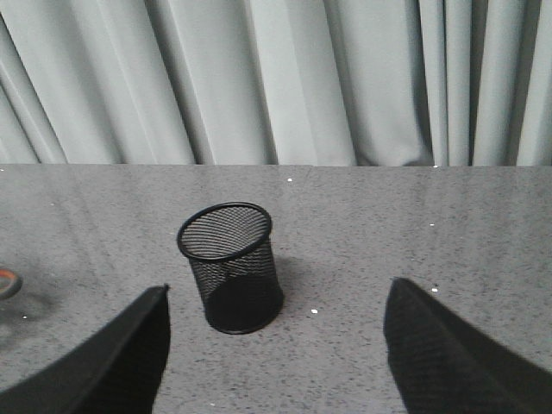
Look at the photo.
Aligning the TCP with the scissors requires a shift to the left.
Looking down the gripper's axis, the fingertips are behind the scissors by 294 millimeters.
